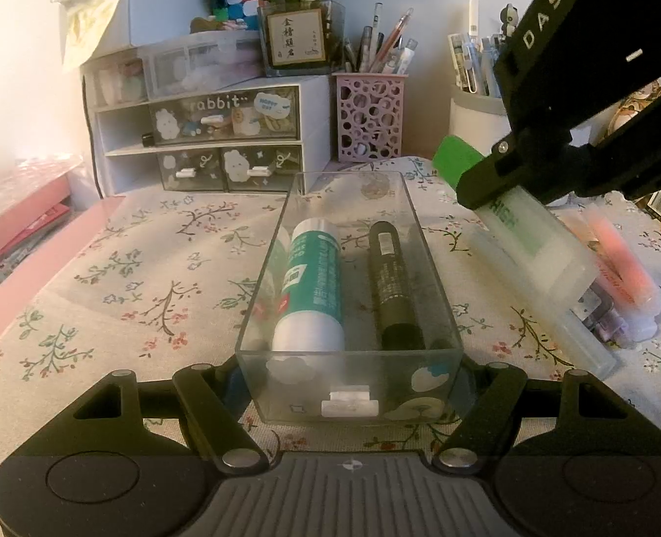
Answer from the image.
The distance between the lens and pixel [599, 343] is 14 centimetres.
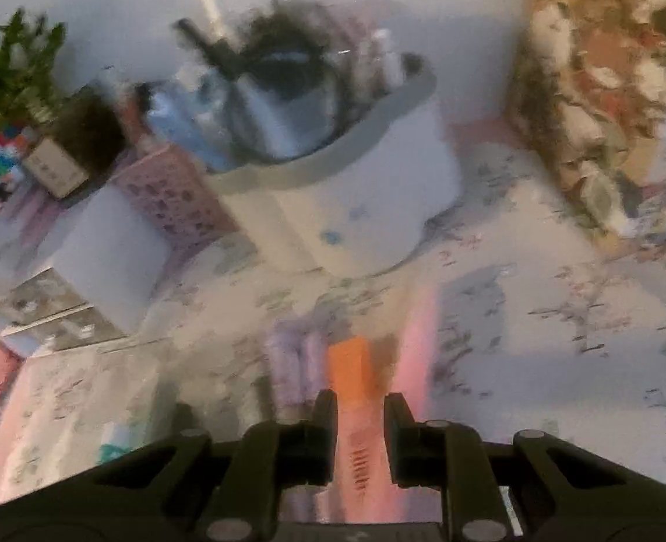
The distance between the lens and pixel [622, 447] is 13 centimetres.
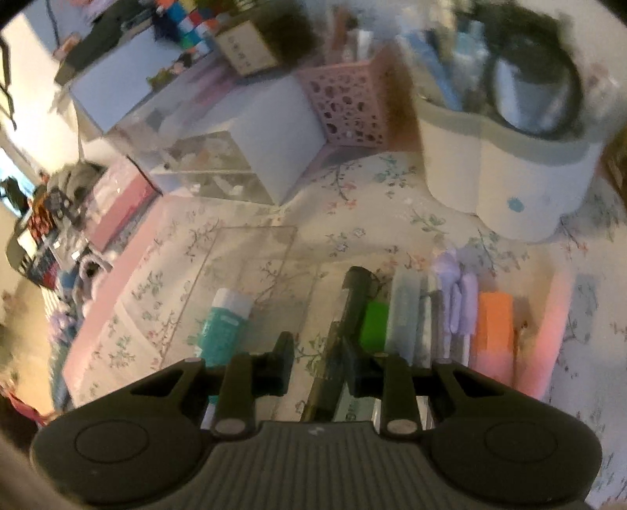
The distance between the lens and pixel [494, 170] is 14 centimetres.
